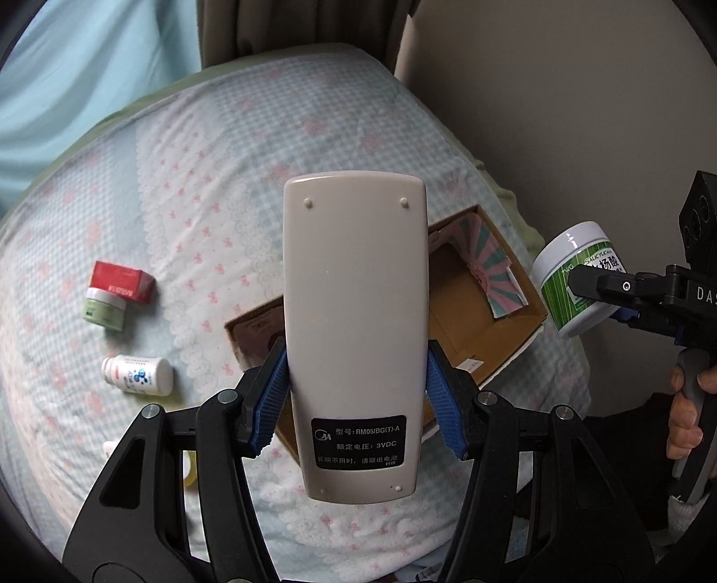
(1) camera to the red carton distance pls
A. 212.5 centimeters
B. 53.2 centimeters
C. 106.3 centimeters
D. 26.6 centimeters
Solution: D
(2) Of the white bottle and the checked bedsheet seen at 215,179, which is a longer way from the camera?
A. the white bottle
B. the checked bedsheet
Solution: B
(3) Of the two, the beige remote control and the open cardboard box, which is closest to the camera?
A. the beige remote control
B. the open cardboard box
Solution: A
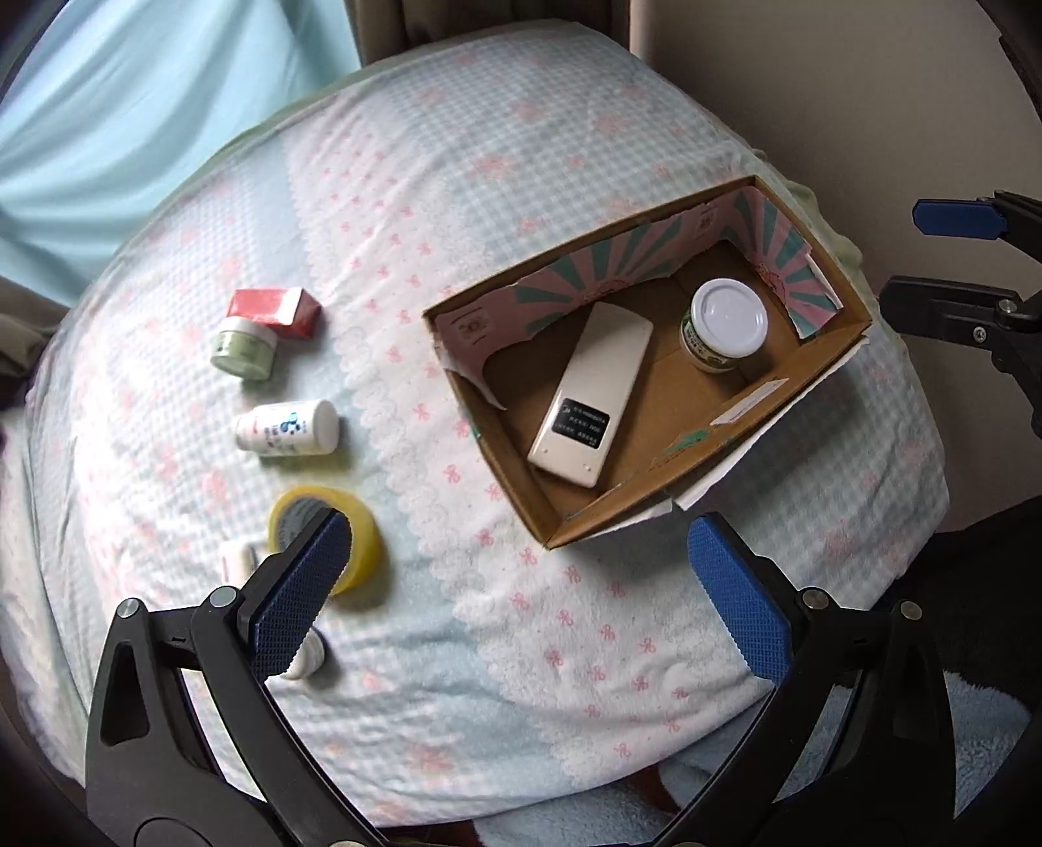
(4) camera to the red carton distance pls
A. 49.9 centimeters
B. 33.5 centimeters
Solution: B
(5) Of the green jar seen at 245,346 and the cardboard box, which is a longer way from the camera?
A. the cardboard box
B. the green jar
Solution: B
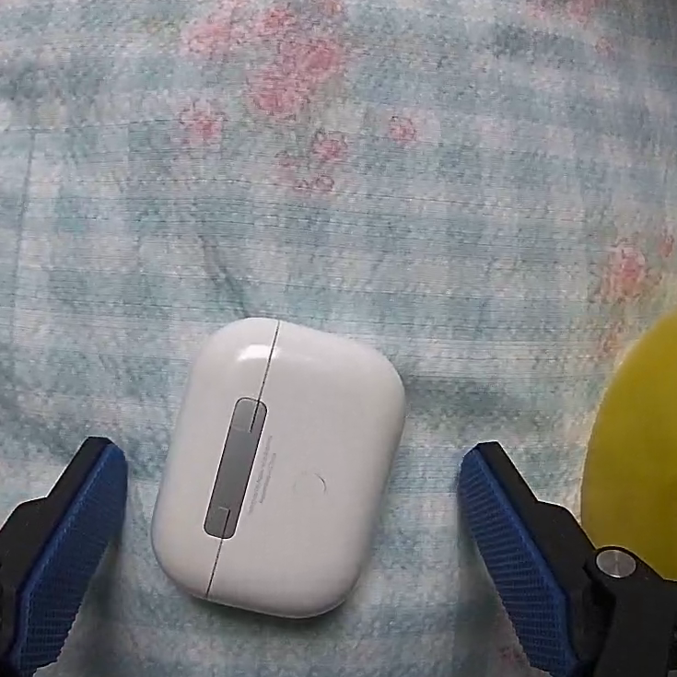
(6) camera to the white earbud case distance pls
A. 4.5 centimeters
B. 6.7 centimeters
C. 9.9 centimeters
D. 3.0 centimeters
Solution: C
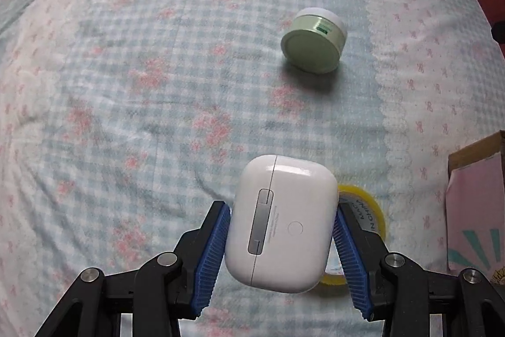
(7) camera to the checked bedspread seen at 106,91 distance pls
A. 13.7 centimeters
B. 102.3 centimeters
C. 26.8 centimeters
D. 52.3 centimeters
Solution: C
